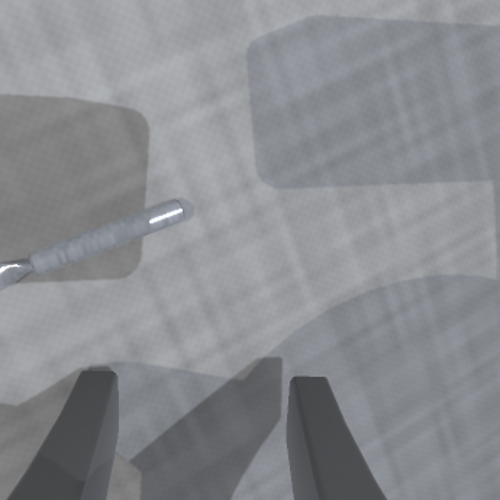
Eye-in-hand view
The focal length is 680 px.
<question>fingertips—the surface at <181, 338> distance in mm? Leave out the unit.</question>
<answer>12</answer>
<question>In the wrist camera image, what side-to-side and up-down translation aligns the tool tip with the drill bit at <13, 271> in mm?</question>
<answer>28 to the left, then 26 up</answer>
<question>How far away from the fingertips is the surface at <423, 121> in mm? Leave out the unit.</question>
<answer>64</answer>
<question>Would a move to the left bring the gripper in line with the surface at <492, 484>?</question>
<answer>no</answer>
